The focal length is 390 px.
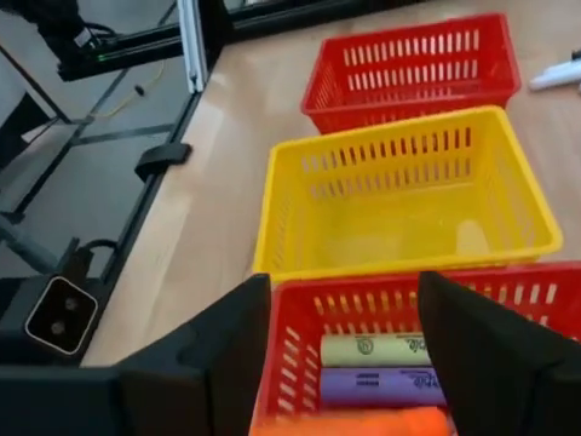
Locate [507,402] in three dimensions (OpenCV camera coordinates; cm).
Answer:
(3.7, 3.2, 6.5)

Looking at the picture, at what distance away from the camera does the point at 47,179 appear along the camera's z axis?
6.897ft

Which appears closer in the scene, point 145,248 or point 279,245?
point 279,245

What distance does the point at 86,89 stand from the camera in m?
2.761

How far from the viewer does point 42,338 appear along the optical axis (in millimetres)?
253

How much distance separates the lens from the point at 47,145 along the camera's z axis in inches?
91.63

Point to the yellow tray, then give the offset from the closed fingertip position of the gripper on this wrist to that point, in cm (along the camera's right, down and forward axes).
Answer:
[400,193], offset (6.7, -3.7, 18.1)

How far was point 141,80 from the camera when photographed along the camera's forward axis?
2.619 metres

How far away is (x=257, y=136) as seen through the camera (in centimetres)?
39.1

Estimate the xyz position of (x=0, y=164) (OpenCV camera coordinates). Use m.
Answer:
(-1.544, -0.287, 2.129)

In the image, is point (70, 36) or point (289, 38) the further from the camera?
point (70, 36)

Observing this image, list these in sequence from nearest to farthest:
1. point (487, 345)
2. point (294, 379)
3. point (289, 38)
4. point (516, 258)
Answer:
1. point (487, 345)
2. point (516, 258)
3. point (294, 379)
4. point (289, 38)

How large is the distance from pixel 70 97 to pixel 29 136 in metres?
0.499

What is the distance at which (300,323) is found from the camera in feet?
0.683

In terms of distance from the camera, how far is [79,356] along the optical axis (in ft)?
0.907

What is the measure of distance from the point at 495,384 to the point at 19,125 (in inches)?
108.62

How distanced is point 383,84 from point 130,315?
11.71 inches

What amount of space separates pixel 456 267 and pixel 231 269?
0.542 feet
